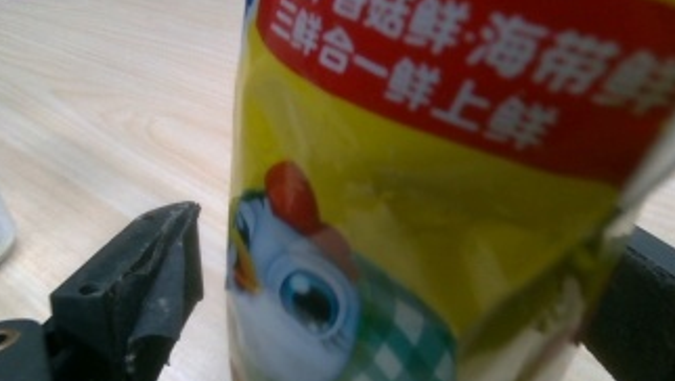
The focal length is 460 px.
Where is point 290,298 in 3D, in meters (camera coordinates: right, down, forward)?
(-0.007, 0.015, 0.064)

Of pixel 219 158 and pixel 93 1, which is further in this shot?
pixel 93 1

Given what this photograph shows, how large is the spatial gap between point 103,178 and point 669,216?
0.862 ft

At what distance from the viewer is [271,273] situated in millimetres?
64

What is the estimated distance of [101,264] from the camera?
0.227 feet

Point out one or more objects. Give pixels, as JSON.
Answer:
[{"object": "pouch", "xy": [432, 185]}]

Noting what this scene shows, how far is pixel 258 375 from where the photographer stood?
0.270 ft

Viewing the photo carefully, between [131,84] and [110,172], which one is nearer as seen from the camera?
[110,172]

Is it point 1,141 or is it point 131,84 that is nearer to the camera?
point 1,141

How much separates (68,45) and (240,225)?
398mm

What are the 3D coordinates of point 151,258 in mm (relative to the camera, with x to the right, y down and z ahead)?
(-31, 11, 75)

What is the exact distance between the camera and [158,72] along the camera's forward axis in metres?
0.334

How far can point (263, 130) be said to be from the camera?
5.6 centimetres

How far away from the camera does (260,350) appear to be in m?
0.077

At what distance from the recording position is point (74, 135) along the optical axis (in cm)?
25.8

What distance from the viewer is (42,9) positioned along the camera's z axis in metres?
0.464

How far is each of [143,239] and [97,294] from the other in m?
0.016
